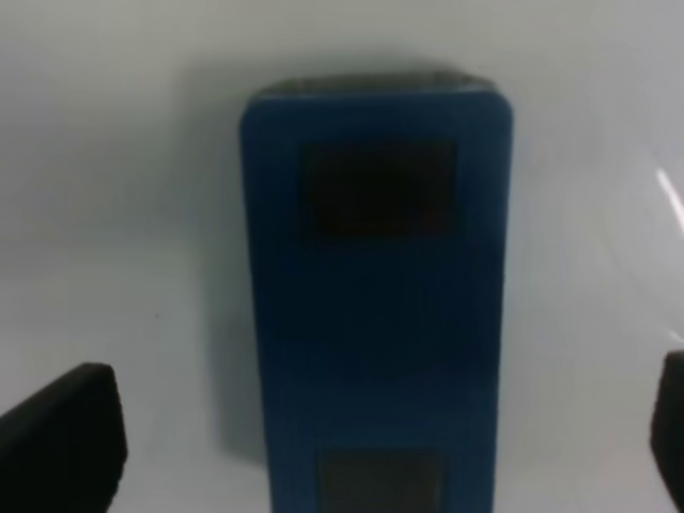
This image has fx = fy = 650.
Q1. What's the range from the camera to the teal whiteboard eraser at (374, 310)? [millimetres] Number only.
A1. 123

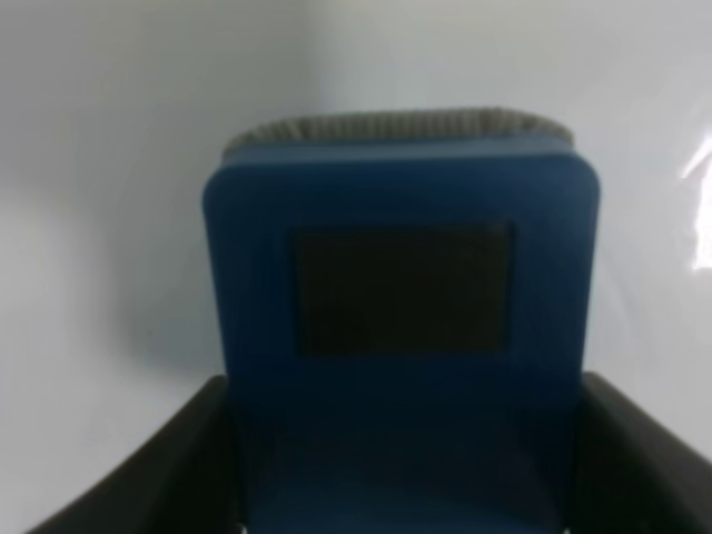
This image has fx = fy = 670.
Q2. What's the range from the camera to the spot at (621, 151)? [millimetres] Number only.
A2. 155

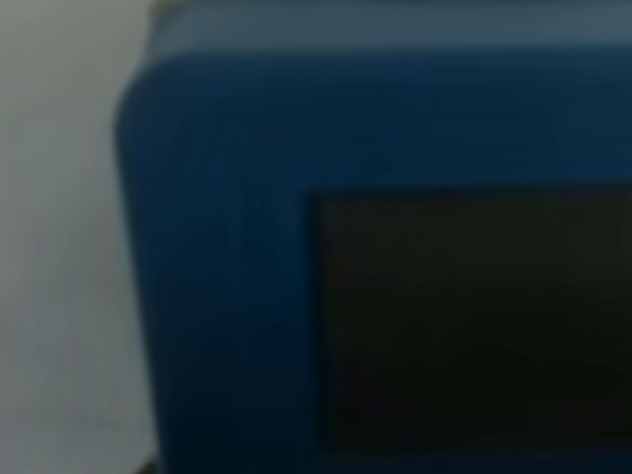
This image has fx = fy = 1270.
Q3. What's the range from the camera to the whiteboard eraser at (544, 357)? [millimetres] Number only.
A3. 85

